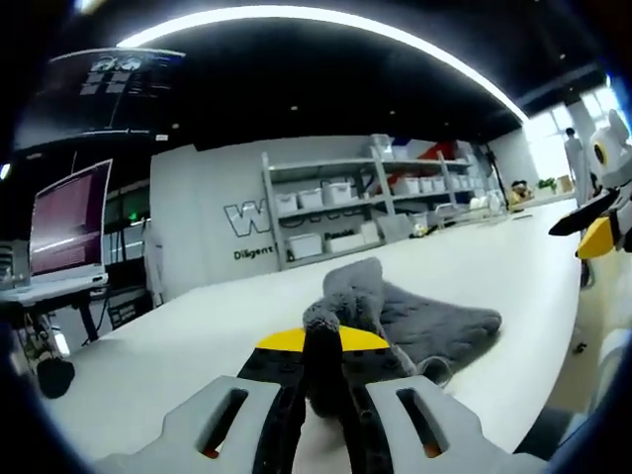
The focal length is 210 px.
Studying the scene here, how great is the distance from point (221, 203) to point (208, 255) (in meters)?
0.75

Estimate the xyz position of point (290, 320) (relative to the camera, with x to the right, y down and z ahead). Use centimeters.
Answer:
(-4.3, 13.6, 32.3)

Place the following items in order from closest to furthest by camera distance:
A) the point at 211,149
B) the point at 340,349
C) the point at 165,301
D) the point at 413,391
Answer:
the point at 413,391 < the point at 340,349 < the point at 165,301 < the point at 211,149

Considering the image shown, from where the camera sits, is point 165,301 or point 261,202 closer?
point 165,301

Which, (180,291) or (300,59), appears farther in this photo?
(180,291)

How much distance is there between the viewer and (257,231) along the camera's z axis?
2.82 metres

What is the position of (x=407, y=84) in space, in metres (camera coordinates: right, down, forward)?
(1.355, -2.271, 2.284)

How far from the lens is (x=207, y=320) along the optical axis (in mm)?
390

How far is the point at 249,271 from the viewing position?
274.0 cm

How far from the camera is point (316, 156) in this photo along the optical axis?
319.5 cm

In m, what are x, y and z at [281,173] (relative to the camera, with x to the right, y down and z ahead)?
(-0.445, -0.807, 2.571)

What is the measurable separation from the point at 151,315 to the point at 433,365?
72.0cm

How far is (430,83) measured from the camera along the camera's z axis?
2.23 meters

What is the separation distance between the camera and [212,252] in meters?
2.60

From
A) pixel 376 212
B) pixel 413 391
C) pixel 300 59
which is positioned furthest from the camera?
pixel 376 212

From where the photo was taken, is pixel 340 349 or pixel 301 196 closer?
pixel 340 349

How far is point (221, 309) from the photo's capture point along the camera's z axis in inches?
18.86

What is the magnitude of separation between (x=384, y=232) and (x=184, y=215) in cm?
250.3

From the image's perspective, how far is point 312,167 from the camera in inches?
102.44

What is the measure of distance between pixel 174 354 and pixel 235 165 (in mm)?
3037

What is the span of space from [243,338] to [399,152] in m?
3.31

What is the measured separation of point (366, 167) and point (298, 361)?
10.698 feet

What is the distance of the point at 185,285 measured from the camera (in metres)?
2.25
